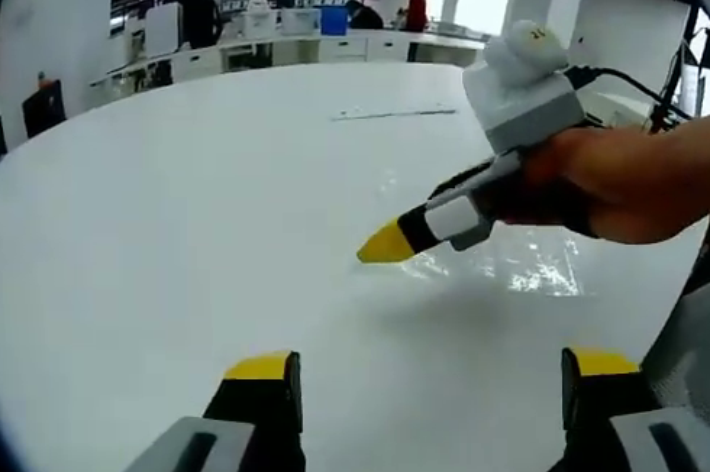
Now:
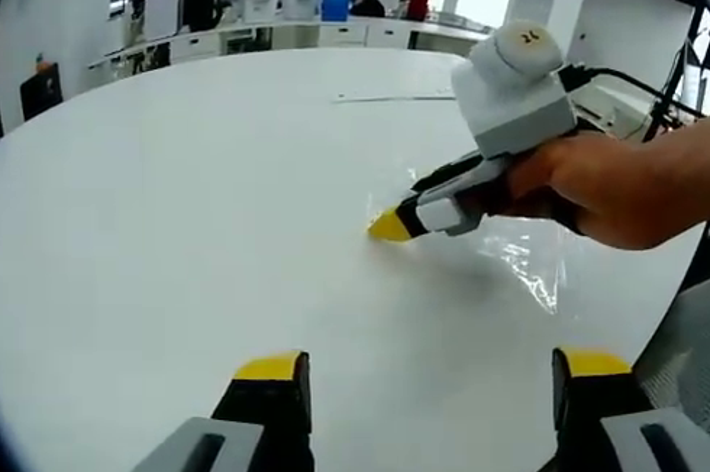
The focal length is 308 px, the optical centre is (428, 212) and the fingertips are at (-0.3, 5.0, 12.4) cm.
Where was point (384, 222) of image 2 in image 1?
[384, 235]
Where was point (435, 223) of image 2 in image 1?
[446, 228]
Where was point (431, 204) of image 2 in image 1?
[443, 206]
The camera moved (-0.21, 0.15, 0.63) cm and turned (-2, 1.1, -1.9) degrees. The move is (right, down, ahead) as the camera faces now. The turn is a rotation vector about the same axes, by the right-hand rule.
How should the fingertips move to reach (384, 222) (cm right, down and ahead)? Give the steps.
Same point in image 1: (384, 235)
Lens distortion: small
With the camera's turn undone = (384, 235) rotated by (2, -1.1, 1.9) degrees = (377, 223)
Parallax in x = 377 - 384 = -7 px, too small to triangulate
Depth ≈ 25.2 cm
Right of the camera = (x - centre x) * depth / focal length = (384 - 428) * 25.2 / 308 = -3.6 cm
Down from the camera = (y - centre y) * depth / focal length = (222 - 212) * 25.2 / 308 = 0.8 cm
From the fingertips = (right, down, depth) - fingertips = (-3.6, 0.8, 25.2) - (-0.3, 5.0, 12.4) = (-3.3, -4.2, 12.8) cm
Is that point where the fingertips would close? no
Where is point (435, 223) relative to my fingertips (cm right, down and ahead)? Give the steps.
Same point in image 1: (446, 228)
Lens distortion: small
With the camera's turn undone = (446, 228) rotated by (2, -1.1, 1.9) degrees = (440, 218)
Parallax in x = 440 - 435 = 5 px, too small to triangulate
Depth ≈ 20.6 cm
Right of the camera = (x - centre x) * depth / focal length = (435 - 428) * 20.6 / 308 = 0.5 cm
Down from the camera = (y - centre y) * depth / focal length = (223 - 212) * 20.6 / 308 = 0.7 cm
From the fingertips = (right, down, depth) - fingertips = (0.5, 0.7, 20.6) - (-0.3, 5.0, 12.4) = (0.8, -4.3, 8.2) cm
Is that point where the fingertips would close? no
